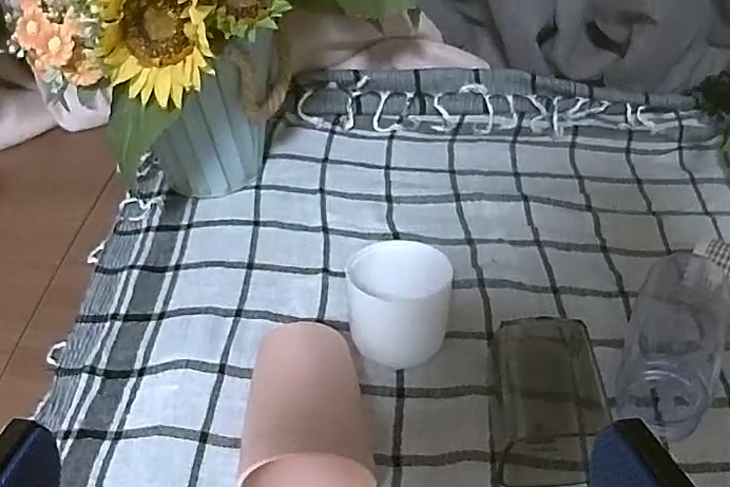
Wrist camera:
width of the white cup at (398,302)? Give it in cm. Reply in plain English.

The true width of the white cup at (398,302) is 6.2 cm.

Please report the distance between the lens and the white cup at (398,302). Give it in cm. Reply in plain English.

The white cup at (398,302) sits 38.1 cm from the camera.

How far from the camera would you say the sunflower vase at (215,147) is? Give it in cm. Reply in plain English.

The z-distance from the camera to the sunflower vase at (215,147) is 54.6 cm.

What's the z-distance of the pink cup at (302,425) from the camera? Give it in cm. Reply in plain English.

The pink cup at (302,425) has a depth from the camera of 31.9 cm.

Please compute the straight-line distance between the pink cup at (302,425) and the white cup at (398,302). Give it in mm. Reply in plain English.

The straight-line distance between the pink cup at (302,425) and the white cup at (398,302) is 100 mm.

